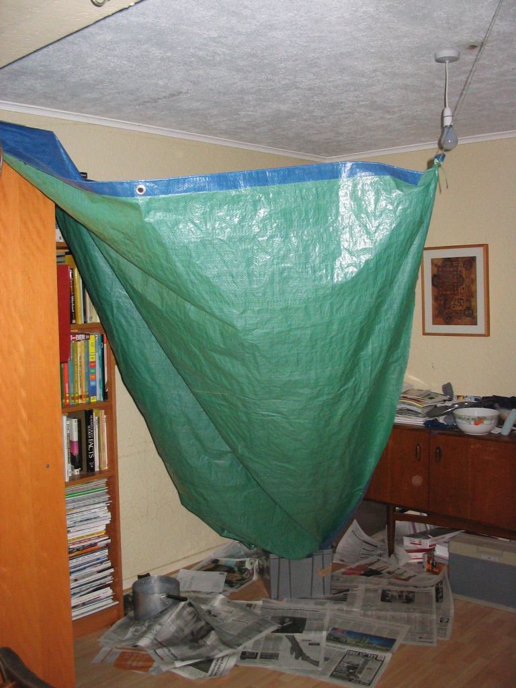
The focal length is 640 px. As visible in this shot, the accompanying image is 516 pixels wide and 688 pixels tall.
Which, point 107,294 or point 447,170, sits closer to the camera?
point 107,294

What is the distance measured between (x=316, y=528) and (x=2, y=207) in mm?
1714

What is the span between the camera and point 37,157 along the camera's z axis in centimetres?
188

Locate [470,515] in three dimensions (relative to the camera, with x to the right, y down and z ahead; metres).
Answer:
(1.03, 0.83, 3.09)

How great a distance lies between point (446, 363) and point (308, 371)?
1889 mm

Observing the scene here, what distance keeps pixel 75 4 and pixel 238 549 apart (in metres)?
2.75

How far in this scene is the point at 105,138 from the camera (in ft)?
9.48

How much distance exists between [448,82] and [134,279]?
1394mm

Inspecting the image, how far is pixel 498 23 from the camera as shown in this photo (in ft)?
6.01

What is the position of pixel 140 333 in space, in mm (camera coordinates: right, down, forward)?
(-443, -39, 2389)

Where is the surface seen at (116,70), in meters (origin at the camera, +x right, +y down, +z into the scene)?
(-0.49, -0.94, 2.20)

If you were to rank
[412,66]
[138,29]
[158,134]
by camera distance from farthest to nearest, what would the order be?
[158,134] → [412,66] → [138,29]

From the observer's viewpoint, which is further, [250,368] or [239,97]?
[239,97]

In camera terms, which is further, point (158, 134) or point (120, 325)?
point (158, 134)

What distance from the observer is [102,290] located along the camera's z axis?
7.68 ft

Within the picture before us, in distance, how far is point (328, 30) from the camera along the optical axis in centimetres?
189

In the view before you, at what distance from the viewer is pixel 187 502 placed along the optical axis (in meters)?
2.81

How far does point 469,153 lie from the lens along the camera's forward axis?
135 inches

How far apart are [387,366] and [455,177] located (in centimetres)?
172

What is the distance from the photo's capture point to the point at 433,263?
3.64 meters

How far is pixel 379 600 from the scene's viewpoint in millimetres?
2863

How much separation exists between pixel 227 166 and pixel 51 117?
41.4 inches

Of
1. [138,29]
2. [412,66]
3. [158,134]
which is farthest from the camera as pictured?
[158,134]
